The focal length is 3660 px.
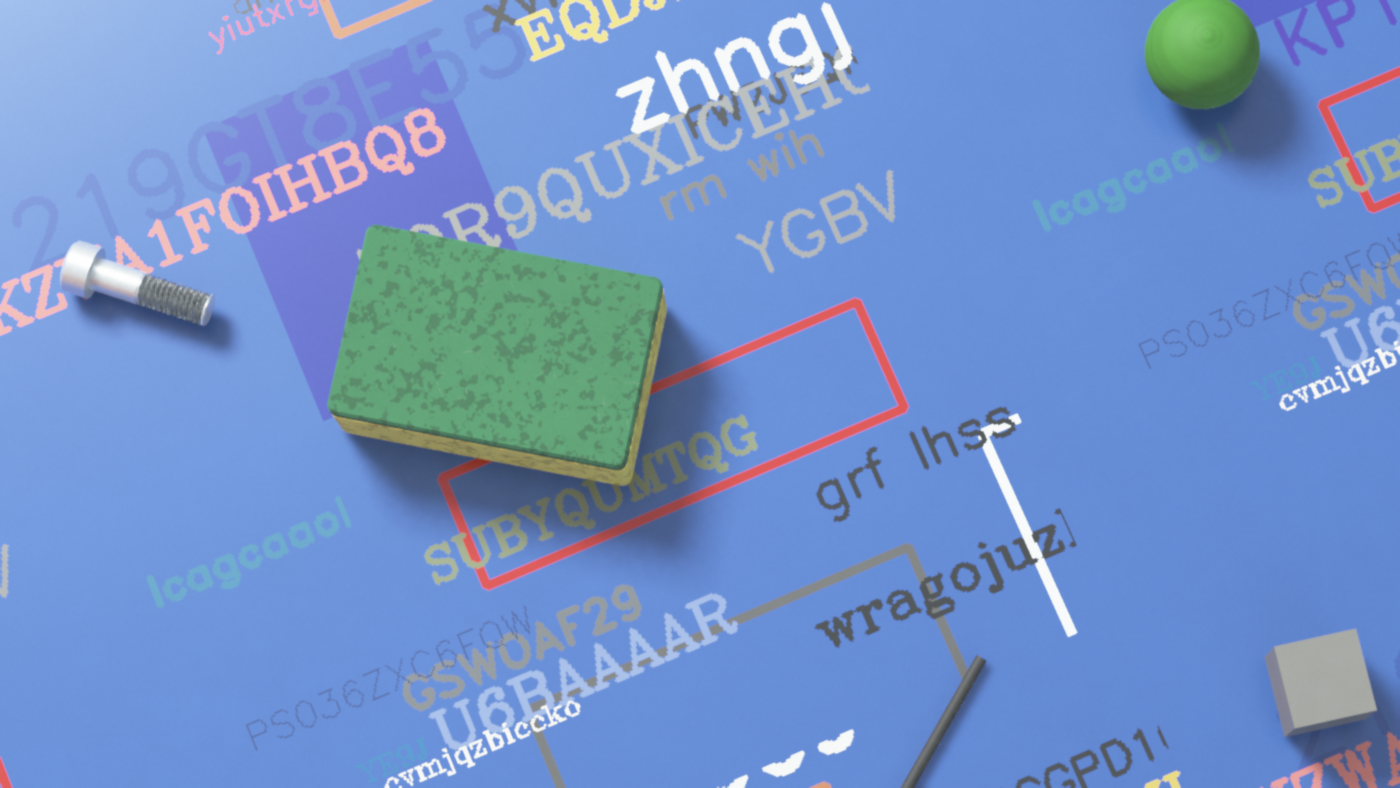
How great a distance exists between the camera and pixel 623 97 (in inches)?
51.00

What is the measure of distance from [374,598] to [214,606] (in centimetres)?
5.5

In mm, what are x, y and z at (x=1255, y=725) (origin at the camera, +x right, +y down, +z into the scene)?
(189, 113, 1244)

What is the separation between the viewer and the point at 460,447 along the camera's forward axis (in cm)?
125.5

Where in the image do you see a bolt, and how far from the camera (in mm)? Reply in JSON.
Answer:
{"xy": [130, 285], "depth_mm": 1273}

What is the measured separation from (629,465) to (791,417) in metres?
0.063

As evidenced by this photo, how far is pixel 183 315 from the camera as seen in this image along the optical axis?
50.18 inches

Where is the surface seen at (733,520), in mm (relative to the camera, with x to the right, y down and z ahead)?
(12, 44, 1264)

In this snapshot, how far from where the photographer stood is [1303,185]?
1.280 meters

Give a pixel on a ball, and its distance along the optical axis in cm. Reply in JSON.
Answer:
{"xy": [1202, 52], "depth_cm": 125.1}

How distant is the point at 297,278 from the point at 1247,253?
0.332 metres

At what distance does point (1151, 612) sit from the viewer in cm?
125.3

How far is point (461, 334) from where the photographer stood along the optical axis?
4.077 ft

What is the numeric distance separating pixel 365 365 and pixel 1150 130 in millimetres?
287

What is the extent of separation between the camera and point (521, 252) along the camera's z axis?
49.14 inches

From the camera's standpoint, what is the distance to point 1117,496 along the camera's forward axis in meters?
1.261
